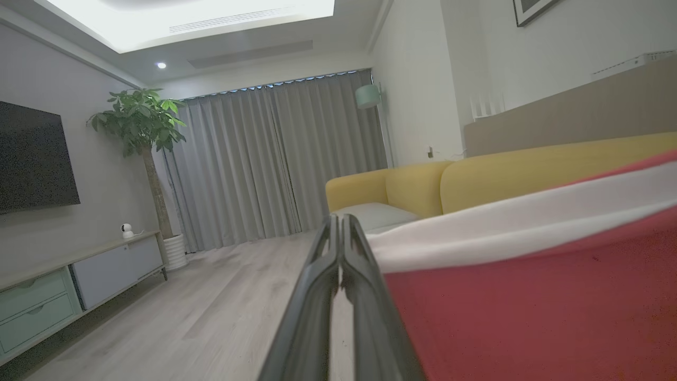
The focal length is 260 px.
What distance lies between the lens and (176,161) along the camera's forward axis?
341.4 cm

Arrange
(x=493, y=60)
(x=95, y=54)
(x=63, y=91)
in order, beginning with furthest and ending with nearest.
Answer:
(x=95, y=54) > (x=63, y=91) > (x=493, y=60)

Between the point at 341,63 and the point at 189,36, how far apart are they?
1828mm

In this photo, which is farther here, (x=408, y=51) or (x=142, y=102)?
(x=142, y=102)

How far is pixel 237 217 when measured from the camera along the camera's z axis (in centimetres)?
353.9

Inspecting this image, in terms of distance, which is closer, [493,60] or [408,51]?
[493,60]

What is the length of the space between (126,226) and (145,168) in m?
0.993

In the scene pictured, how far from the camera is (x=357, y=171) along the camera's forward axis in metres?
3.639

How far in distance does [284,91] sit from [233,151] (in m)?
1.052

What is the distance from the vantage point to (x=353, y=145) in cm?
361.3

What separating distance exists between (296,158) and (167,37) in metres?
1.871

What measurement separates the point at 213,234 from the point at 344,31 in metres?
3.072

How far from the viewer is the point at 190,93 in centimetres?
331.9

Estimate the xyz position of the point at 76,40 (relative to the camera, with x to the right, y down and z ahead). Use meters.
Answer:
(-2.320, -1.430, 2.122)

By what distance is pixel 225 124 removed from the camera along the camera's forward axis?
343.7 centimetres

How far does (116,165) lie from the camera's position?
98.73 inches

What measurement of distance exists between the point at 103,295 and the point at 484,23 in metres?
3.106

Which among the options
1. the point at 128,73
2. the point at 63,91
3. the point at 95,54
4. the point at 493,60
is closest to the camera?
the point at 493,60

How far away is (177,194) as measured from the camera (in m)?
3.437

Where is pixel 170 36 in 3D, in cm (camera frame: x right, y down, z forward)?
(-170.9, -167.4, 252.9)

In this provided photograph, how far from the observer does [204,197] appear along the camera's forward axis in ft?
11.427

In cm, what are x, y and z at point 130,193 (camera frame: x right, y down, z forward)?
(-217.1, -8.6, 262.8)

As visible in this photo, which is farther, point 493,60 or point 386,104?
point 386,104
